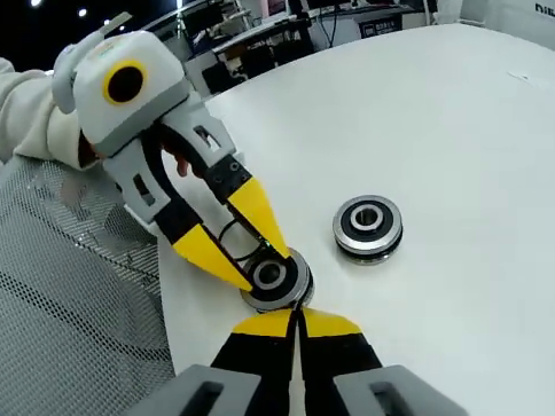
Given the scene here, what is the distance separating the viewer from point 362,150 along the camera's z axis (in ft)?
0.681

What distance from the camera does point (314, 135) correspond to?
0.822ft

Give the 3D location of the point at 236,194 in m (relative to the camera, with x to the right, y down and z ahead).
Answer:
(-0.023, -0.008, 0.133)

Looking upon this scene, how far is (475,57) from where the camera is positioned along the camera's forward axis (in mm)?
293

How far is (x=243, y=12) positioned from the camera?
3071 millimetres

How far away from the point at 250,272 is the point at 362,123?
19.5cm

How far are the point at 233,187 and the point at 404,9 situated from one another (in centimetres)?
241.9

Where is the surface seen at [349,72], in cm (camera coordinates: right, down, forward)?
(12.4, -23.7, 36.7)

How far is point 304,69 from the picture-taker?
1.495ft

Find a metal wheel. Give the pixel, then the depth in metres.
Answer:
(275,279), 0.131 metres

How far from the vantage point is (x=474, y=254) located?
0.108m

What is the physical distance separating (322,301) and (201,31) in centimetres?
394.7

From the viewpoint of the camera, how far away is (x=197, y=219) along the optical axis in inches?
5.11

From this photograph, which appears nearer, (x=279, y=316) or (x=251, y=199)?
(x=279, y=316)

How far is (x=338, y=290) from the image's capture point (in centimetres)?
13.1

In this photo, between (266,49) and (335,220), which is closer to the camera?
(335,220)

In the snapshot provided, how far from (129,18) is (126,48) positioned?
18.710ft

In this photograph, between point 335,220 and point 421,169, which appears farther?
point 421,169
